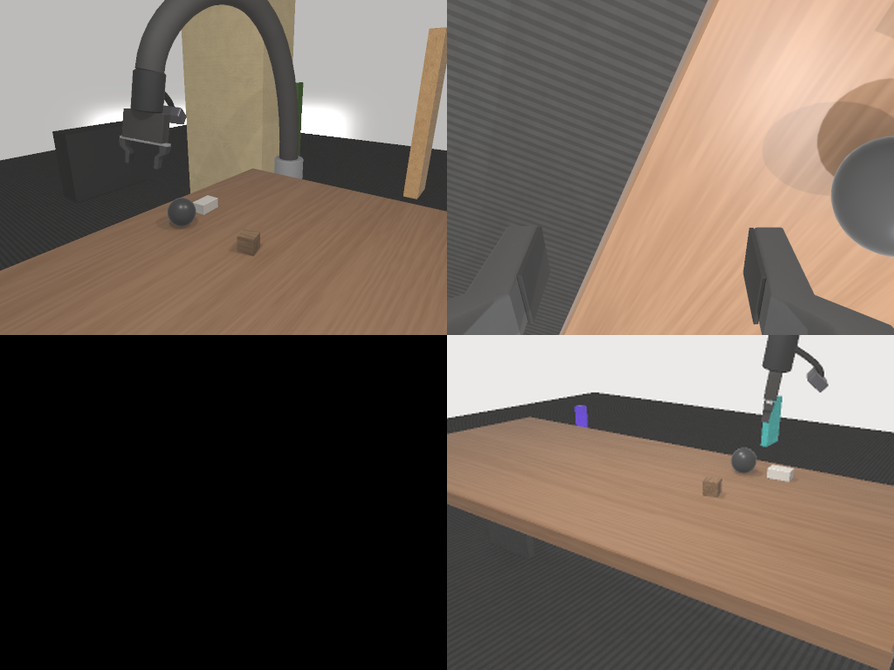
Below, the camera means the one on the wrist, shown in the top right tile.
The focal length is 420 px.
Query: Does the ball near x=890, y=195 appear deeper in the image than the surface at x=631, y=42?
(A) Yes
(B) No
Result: B
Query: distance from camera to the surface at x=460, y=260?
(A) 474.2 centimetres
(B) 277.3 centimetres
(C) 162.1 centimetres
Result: C
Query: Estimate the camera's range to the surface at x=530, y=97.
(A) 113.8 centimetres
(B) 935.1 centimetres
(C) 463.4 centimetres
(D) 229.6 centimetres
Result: A
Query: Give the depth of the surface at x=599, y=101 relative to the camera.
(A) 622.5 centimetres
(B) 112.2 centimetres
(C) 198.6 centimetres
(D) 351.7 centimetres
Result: B
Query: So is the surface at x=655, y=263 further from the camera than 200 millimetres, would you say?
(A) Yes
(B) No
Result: A
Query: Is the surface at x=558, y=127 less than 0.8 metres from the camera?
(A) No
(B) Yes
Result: A
